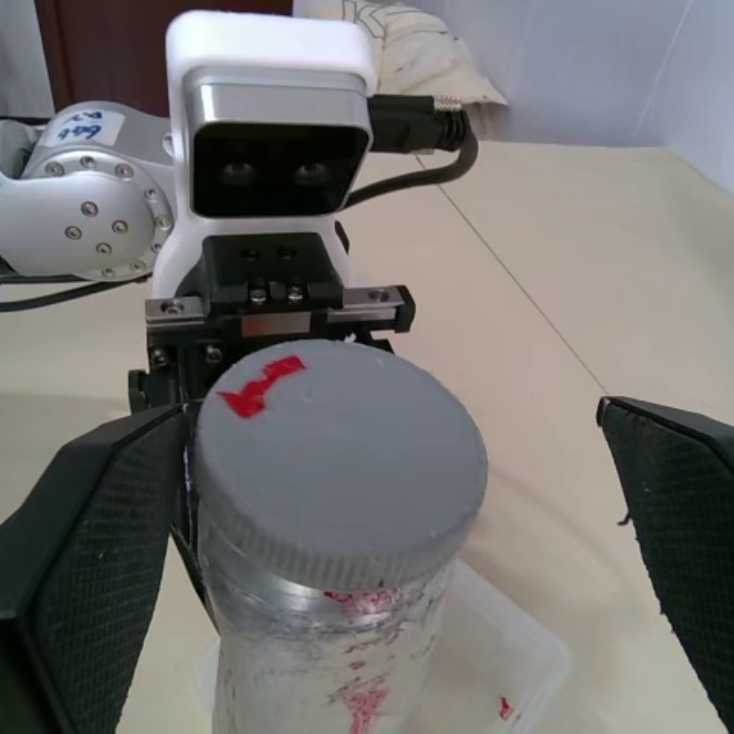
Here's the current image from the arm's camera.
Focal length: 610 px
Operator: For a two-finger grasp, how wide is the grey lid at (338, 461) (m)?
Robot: About 0.045 meters across.
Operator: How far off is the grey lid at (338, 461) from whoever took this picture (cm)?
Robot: Around 9.2 centimeters.
